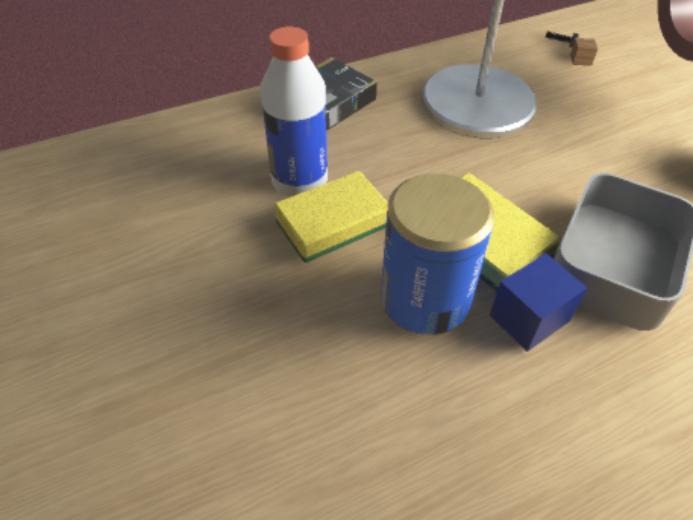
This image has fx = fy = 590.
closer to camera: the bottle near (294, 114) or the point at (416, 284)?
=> the point at (416, 284)
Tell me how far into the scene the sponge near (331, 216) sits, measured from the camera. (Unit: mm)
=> 512 millimeters
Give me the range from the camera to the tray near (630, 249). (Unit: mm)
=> 518 millimeters
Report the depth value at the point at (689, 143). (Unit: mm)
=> 617 millimeters
